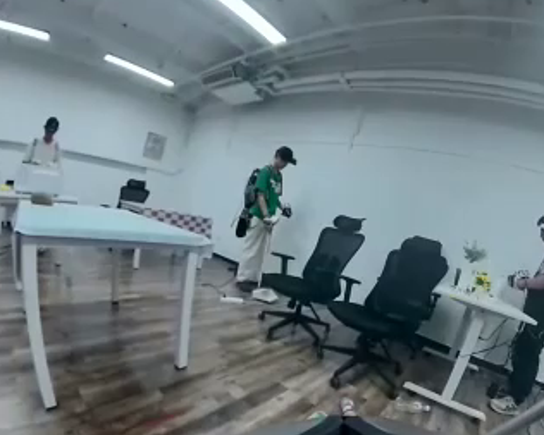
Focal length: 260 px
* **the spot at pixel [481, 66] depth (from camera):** 225 centimetres
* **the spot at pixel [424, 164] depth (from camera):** 262 centimetres
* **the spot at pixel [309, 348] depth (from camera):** 180 centimetres
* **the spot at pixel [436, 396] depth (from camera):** 114 centimetres
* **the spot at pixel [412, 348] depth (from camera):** 191 centimetres
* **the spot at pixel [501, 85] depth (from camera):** 177 centimetres
